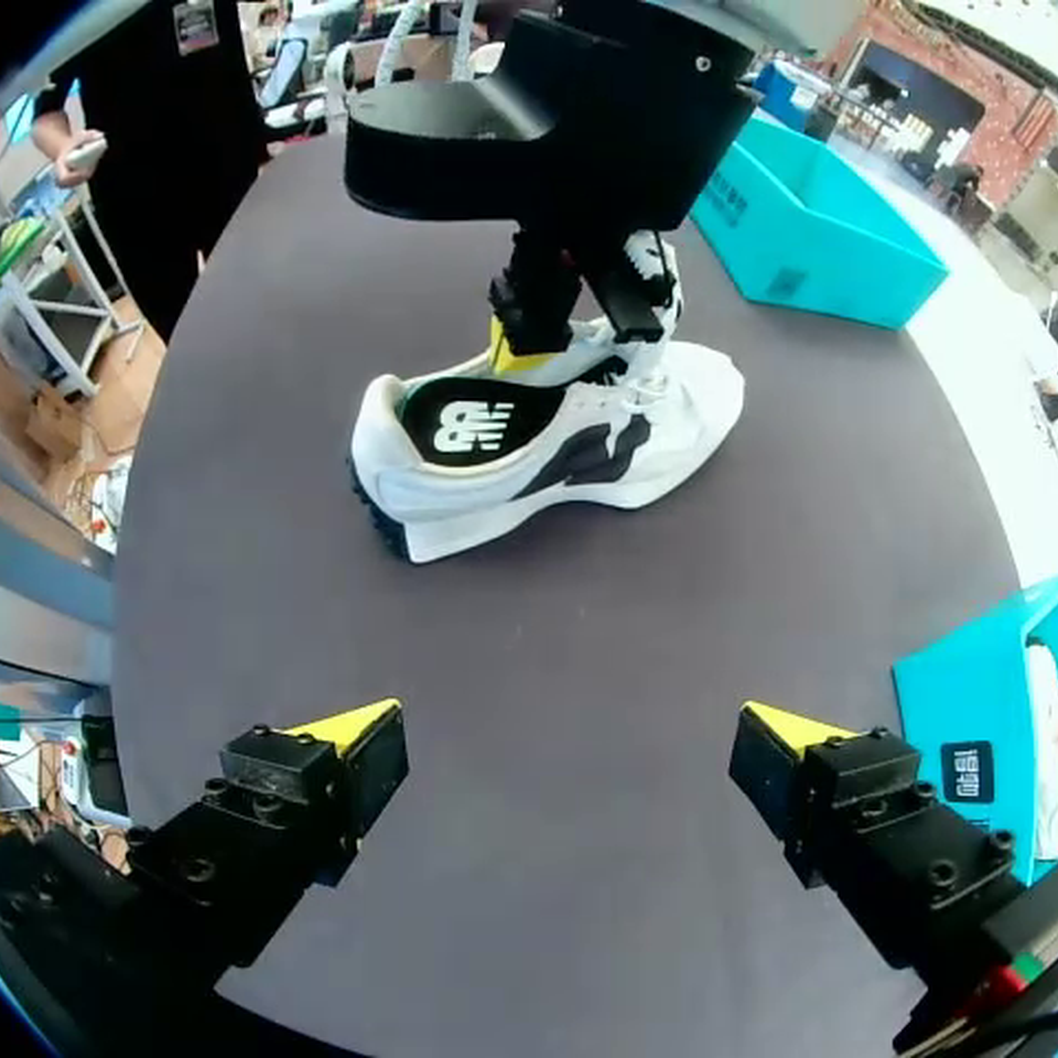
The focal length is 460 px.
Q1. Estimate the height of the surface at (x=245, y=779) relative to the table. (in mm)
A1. 216

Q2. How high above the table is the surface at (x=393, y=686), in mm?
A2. 0

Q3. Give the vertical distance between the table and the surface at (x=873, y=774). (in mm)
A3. 232

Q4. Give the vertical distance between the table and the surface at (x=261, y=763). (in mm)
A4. 219

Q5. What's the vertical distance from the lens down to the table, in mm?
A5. 295

